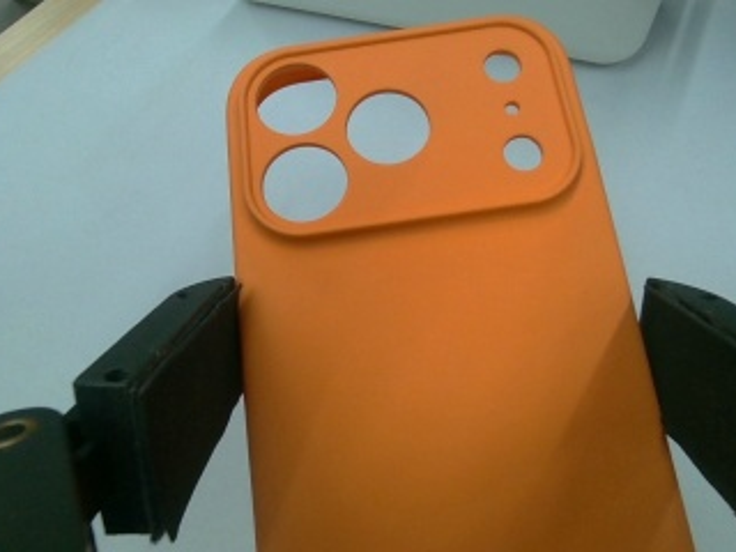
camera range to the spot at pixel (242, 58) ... 31.4cm
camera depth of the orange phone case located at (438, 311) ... 8.5cm
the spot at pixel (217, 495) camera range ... 18.3cm
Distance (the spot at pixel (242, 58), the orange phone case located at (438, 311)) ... 28.4cm
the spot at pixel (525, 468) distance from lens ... 7.8cm
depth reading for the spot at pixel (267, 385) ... 8.5cm
